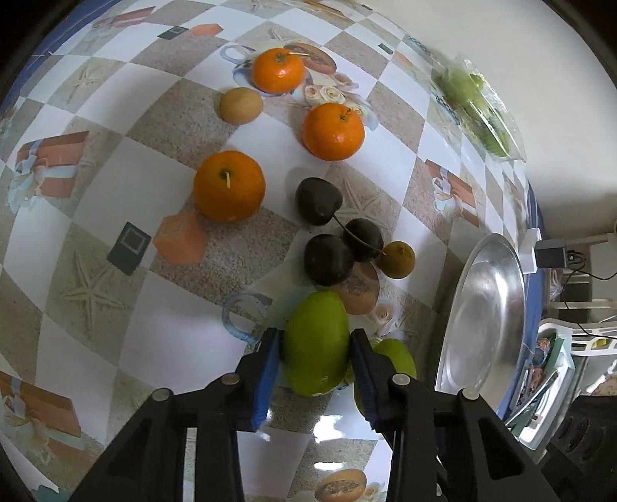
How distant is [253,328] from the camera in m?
0.126

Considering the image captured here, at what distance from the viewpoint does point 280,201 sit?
0.136 m

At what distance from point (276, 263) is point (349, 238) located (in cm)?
4.5

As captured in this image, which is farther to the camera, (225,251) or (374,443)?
(374,443)

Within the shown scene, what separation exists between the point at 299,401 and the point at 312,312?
0.068 metres

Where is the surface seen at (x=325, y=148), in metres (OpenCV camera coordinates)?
(0.008, -0.074, 0.129)

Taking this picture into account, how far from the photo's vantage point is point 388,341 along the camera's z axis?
13.8cm

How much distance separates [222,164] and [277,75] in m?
0.081

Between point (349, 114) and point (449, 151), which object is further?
point (449, 151)

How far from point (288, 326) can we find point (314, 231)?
0.198ft

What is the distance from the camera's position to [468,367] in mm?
215

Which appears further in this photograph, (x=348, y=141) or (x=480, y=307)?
(x=480, y=307)

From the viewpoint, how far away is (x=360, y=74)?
167 mm

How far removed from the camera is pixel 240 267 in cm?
12.5

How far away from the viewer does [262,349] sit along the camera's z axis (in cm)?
9.9

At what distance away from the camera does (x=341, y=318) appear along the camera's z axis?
114mm

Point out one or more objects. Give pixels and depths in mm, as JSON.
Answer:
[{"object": "green fruit", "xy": [316, 344], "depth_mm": 106}]

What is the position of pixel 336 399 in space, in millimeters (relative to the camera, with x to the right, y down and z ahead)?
(17, 87, 146)
